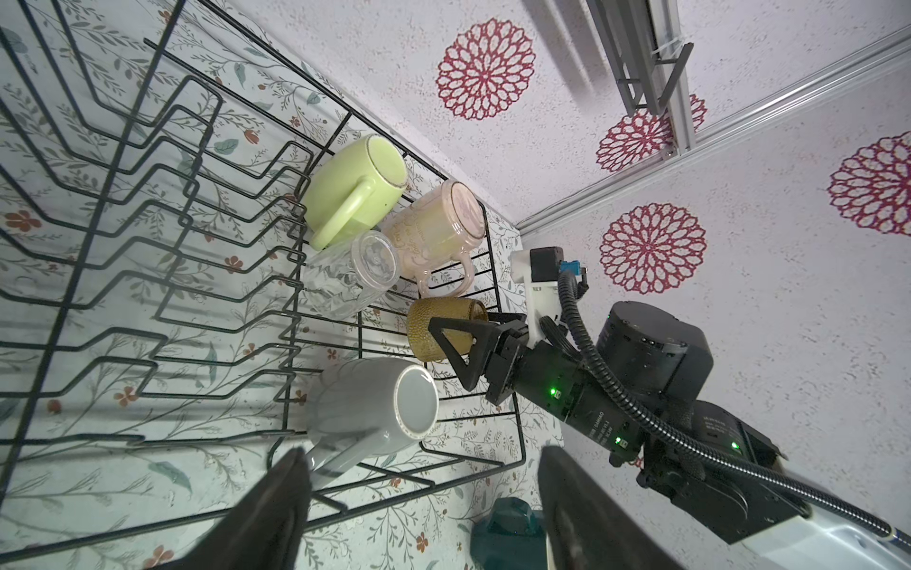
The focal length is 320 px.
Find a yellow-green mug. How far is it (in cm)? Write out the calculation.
Position in the image: (356, 188)
Edge pixels: (312, 228), (398, 151)
Size in pixels = sqrt((398 - 312)^2 + (228 - 151)^2) = 115 px
Actual size ≈ 11.5 cm
Distance = focal length * actual size / size in pixels = 320 * 11.5 / 115 = 32.0 cm
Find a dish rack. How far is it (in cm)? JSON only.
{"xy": [128, 281], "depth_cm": 23.7}
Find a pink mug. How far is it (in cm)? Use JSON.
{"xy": [434, 232], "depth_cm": 37.0}
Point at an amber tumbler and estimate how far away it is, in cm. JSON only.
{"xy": [450, 307], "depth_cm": 36.8}
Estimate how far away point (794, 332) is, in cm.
56.9
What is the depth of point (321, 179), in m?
0.317
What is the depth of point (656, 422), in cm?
22.2
